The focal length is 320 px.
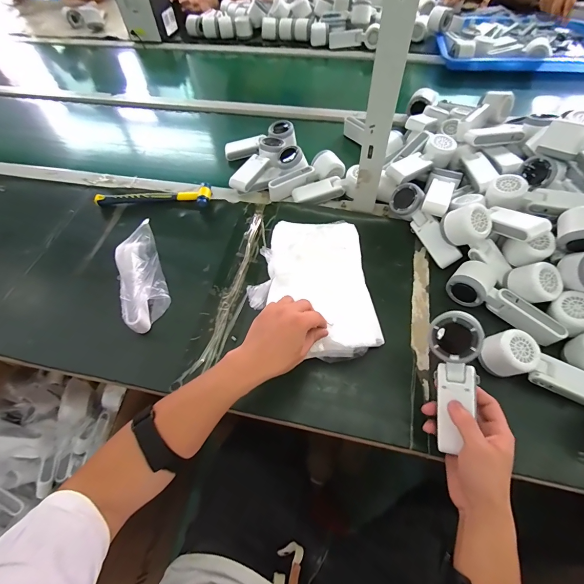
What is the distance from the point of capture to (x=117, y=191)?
70.1 centimetres

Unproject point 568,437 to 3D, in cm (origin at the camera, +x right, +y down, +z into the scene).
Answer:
(36.9, 19.4, 42.7)

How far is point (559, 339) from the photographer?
45.9 cm

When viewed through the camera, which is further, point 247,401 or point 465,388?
point 247,401

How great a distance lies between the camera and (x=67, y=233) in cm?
65.8

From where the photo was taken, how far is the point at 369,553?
0.581 m

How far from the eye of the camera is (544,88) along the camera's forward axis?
3.150ft

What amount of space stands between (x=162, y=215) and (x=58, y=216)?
0.232 metres

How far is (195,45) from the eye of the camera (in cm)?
111.9

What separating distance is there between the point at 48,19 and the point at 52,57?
19.6 centimetres

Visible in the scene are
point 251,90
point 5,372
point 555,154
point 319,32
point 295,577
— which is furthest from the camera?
point 251,90

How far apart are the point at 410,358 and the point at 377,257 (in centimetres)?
18.5

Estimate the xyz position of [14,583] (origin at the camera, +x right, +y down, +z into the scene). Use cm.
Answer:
(-20.8, 21.9, 24.0)

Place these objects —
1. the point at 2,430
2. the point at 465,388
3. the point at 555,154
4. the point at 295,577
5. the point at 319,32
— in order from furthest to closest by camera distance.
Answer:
the point at 319,32
the point at 2,430
the point at 555,154
the point at 295,577
the point at 465,388

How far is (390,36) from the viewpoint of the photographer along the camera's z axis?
1.269 feet

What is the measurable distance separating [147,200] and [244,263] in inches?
10.99

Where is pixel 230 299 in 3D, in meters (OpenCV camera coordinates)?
(-0.106, 0.013, 0.554)

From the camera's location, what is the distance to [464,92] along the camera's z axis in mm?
1011

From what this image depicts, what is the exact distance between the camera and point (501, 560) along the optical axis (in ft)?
1.042

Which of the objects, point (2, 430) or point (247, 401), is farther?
point (2, 430)

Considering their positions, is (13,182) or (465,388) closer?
(465,388)

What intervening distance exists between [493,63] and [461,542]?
1.100m

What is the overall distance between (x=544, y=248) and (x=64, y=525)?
2.223 ft
